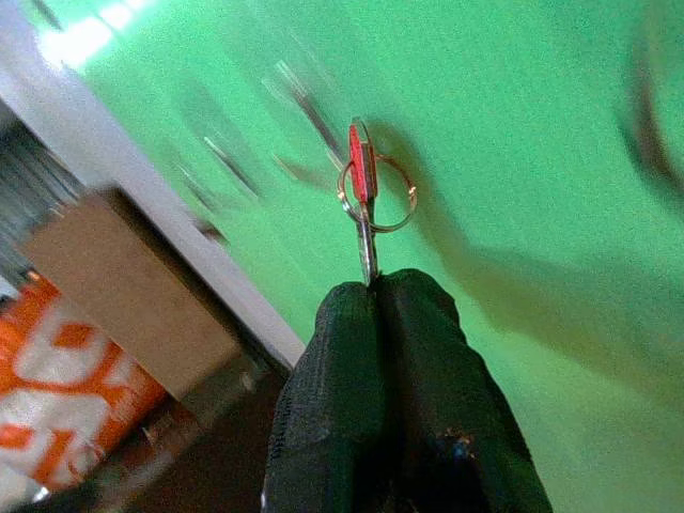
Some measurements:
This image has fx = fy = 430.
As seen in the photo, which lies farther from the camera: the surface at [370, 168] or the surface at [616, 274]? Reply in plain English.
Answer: Comparing the surface at [370, 168] with the surface at [616, 274], the object at greater depth is the surface at [370, 168].
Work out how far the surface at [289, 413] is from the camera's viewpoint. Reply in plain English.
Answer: The camera sees the surface at [289, 413] at a depth of 6.4 cm.
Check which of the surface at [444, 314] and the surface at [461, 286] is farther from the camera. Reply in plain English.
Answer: Ranking the surface at [444, 314] and the surface at [461, 286] by depth, the farther comes out as the surface at [461, 286].
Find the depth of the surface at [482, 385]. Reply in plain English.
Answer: The camera is separated from the surface at [482, 385] by 6.5 cm.
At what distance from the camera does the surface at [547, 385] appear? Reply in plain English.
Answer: Relative to the camera, the surface at [547, 385] sits at a depth of 11.9 cm.
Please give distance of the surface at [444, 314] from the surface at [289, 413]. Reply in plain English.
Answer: Measured in 3D, the distance from the surface at [444, 314] to the surface at [289, 413] is 3.6 cm.
